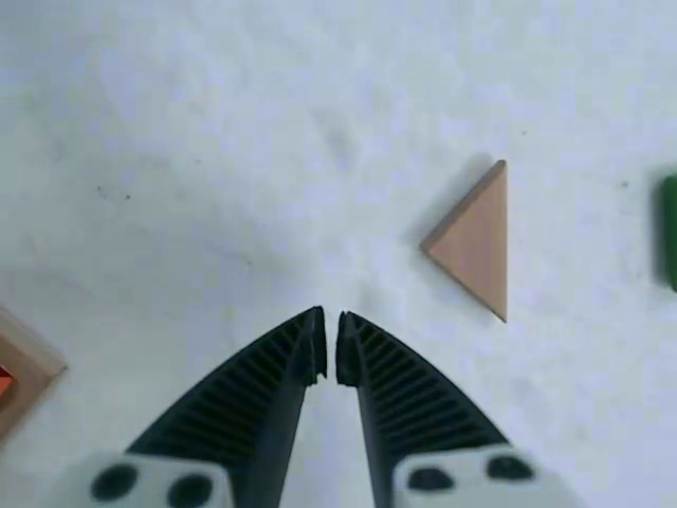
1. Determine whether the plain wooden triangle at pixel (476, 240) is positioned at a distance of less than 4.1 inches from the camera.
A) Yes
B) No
B)
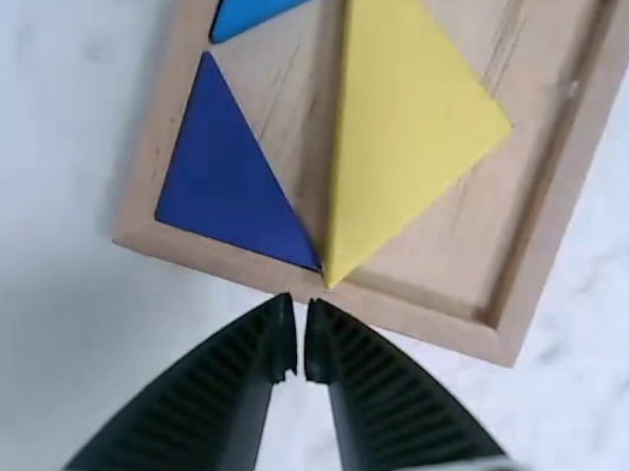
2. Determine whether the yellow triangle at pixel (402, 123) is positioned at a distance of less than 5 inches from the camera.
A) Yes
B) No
B)
